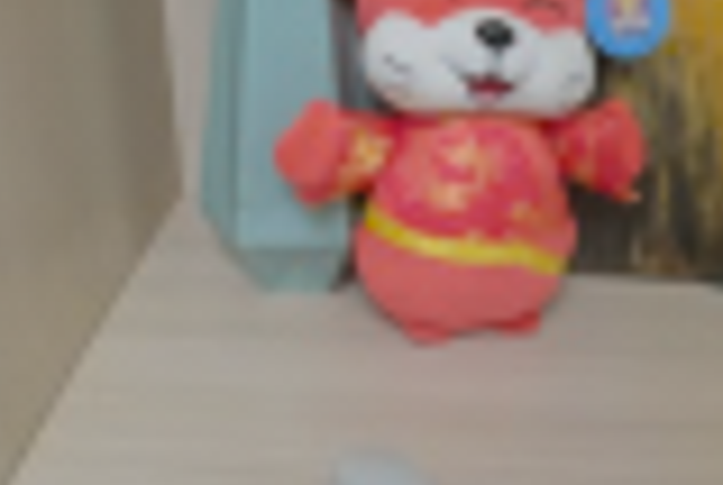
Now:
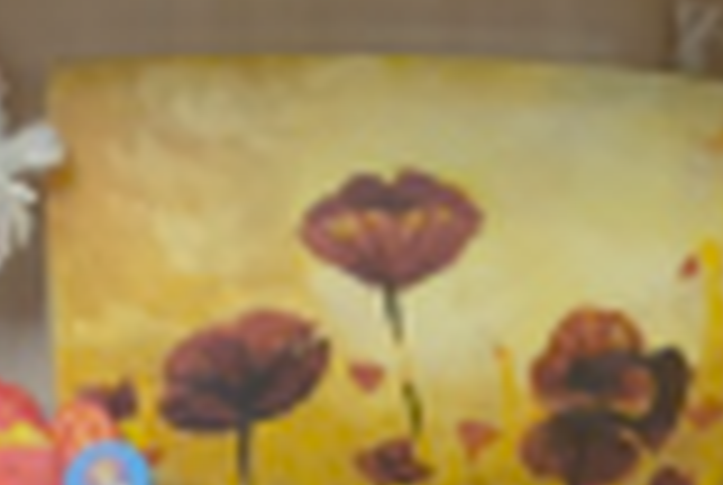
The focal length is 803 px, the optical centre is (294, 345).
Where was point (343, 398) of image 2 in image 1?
out of view
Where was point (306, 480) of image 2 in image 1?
out of view
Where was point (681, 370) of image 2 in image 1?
out of view
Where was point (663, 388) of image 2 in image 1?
out of view
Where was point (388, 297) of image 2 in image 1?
out of view
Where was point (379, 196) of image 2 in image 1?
out of view
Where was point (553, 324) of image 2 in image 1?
out of view
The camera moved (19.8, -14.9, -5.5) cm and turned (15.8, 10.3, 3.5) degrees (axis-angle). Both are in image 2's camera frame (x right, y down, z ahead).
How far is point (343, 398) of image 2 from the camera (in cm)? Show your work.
Match in image 1: out of view, so can't triangulate
Estimated depth ≈ 48.3 cm
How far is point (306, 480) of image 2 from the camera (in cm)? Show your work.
Match in image 1: out of view, so can't triangulate
Estimated depth ≈ 48.8 cm
